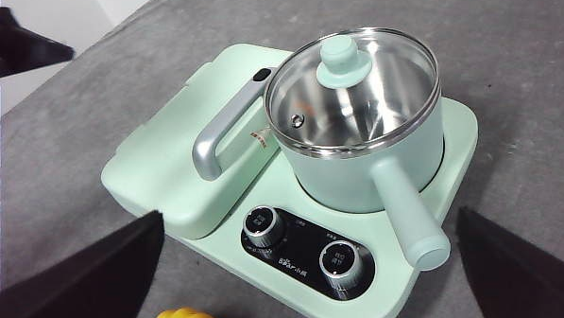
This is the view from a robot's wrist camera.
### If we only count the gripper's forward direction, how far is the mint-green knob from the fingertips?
Moving straight along its axis, the tool tip reaches the level of the mint-green knob after 242 millimetres.

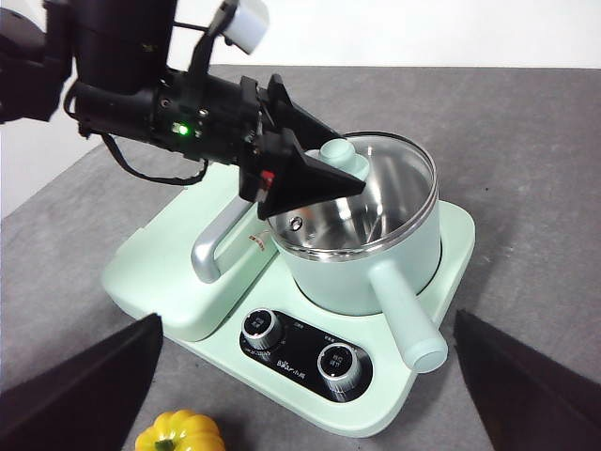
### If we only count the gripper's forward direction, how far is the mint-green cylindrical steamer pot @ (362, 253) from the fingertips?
Moving straight along its axis, the tool tip reaches the level of the mint-green cylindrical steamer pot after 194 millimetres.

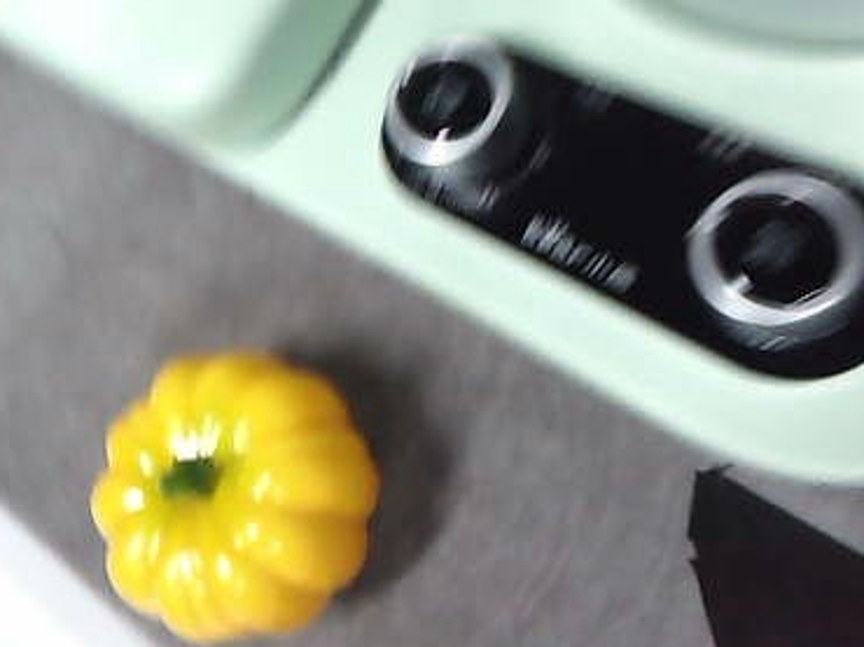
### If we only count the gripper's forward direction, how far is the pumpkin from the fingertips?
Moving straight along its axis, the tool tip reaches the level of the pumpkin after 136 millimetres.

